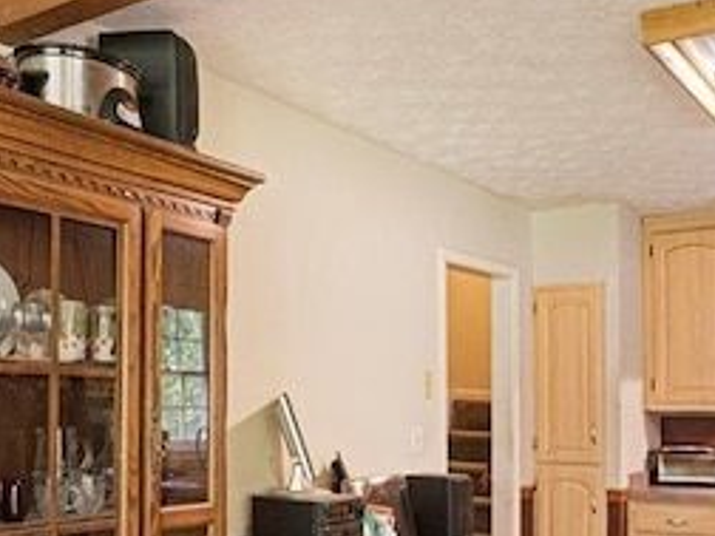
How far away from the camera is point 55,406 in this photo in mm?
2248

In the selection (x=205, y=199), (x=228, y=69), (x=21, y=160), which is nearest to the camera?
(x=21, y=160)

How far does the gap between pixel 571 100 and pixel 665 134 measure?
64 cm

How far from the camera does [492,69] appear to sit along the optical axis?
10.6 ft

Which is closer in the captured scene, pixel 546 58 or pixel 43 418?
pixel 43 418

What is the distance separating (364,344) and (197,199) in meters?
1.39

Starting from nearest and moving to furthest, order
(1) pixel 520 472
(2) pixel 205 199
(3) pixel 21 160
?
1. (3) pixel 21 160
2. (2) pixel 205 199
3. (1) pixel 520 472

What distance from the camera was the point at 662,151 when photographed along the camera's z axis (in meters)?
4.25

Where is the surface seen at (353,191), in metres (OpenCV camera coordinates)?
(-0.02, -0.29, 3.92)

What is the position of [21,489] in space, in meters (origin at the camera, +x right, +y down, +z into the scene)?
(-0.79, 0.52, 2.16)

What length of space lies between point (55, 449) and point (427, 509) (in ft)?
6.41

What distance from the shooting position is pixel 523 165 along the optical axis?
4.49m

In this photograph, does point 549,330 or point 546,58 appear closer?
point 546,58

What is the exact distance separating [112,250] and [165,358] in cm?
35

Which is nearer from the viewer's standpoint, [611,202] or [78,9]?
[78,9]

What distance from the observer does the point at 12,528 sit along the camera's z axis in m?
2.09

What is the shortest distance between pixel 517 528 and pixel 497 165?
196cm

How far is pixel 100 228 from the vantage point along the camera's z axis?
2.39 metres

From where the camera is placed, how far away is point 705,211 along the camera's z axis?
5461 mm

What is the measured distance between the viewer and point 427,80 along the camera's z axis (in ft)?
10.9

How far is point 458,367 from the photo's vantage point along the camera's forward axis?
6122 millimetres

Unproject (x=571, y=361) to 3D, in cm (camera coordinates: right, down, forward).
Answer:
(116, 52, 526)

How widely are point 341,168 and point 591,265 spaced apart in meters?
2.00
